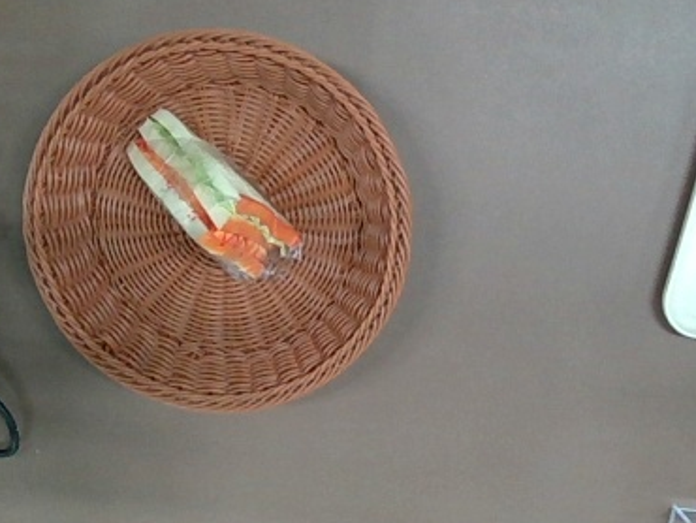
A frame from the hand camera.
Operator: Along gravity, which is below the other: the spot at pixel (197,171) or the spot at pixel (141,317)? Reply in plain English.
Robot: Of the spot at pixel (197,171) and the spot at pixel (141,317), the spot at pixel (141,317) is lower.
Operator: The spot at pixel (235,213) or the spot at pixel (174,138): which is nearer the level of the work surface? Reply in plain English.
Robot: The one that's lower is the spot at pixel (174,138).
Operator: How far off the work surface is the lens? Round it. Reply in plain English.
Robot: The lens's height over the work surface is 60 cm.
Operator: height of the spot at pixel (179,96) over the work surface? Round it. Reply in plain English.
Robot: Measured up from the work surface, the spot at pixel (179,96) is at 2 cm.
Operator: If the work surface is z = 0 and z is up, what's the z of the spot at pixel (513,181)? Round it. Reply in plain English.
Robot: Relative to the work surface, the height of the spot at pixel (513,181) is 0 cm.
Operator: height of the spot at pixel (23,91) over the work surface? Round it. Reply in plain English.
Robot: Relative to the work surface, the height of the spot at pixel (23,91) is 0 cm.
